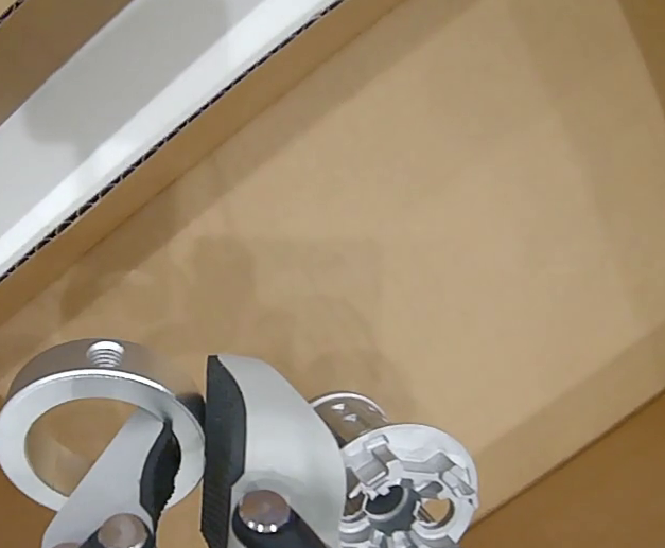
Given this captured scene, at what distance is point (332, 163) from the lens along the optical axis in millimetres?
200

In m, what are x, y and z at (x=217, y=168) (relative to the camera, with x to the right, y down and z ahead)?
(-0.041, -0.036, 0.185)

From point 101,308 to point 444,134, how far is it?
5.67 inches

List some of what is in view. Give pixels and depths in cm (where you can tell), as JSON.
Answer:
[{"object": "metal ring", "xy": [107, 368]}, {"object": "toothed hub", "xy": [405, 499], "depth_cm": 17.0}]

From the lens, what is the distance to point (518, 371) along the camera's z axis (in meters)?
0.23

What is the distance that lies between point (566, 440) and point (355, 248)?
5.29 inches

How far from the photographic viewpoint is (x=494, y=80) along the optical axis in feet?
0.70

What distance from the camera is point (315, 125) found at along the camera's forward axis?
195 millimetres

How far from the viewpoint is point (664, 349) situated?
25.1 cm

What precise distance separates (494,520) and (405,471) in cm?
10.2

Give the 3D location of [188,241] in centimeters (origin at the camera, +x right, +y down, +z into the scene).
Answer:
(-5.3, -1.1, 18.6)

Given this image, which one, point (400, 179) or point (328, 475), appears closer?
point (328, 475)

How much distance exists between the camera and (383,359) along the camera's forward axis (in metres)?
0.21

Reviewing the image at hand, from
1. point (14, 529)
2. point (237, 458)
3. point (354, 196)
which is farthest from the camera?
point (354, 196)

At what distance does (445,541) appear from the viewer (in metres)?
0.17

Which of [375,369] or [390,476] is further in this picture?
[375,369]

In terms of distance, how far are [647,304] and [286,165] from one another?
16.6cm

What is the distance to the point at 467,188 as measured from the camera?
216 mm
